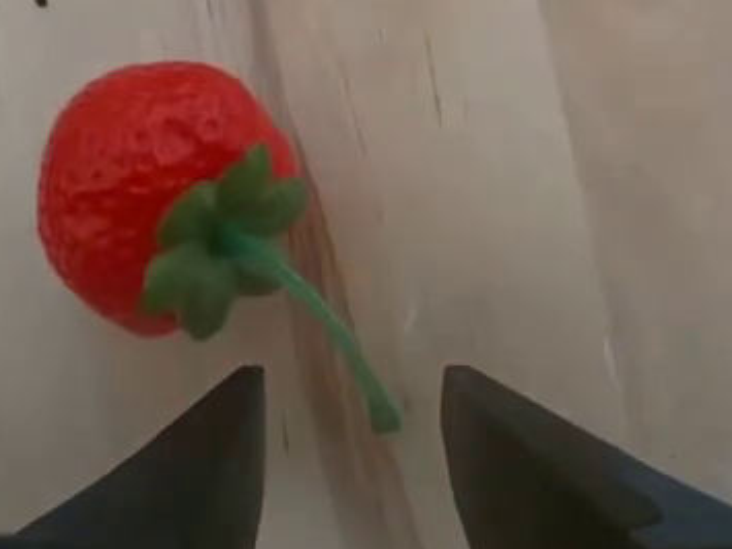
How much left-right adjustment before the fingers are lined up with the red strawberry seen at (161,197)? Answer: Close to 29 millimeters left.
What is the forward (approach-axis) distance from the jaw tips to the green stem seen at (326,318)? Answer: 7 millimeters from the fingertips.
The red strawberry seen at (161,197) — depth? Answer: It's about 87 millimeters away.
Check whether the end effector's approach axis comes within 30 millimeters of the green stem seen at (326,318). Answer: Yes
